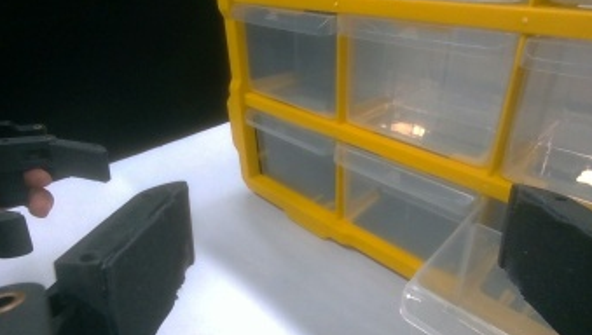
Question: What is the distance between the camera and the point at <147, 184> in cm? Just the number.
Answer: 46.3

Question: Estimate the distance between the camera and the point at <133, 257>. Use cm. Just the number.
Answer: 6.9

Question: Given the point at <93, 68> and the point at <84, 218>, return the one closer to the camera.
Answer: point at <84, 218>

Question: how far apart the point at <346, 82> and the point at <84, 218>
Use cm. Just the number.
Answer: 31.3

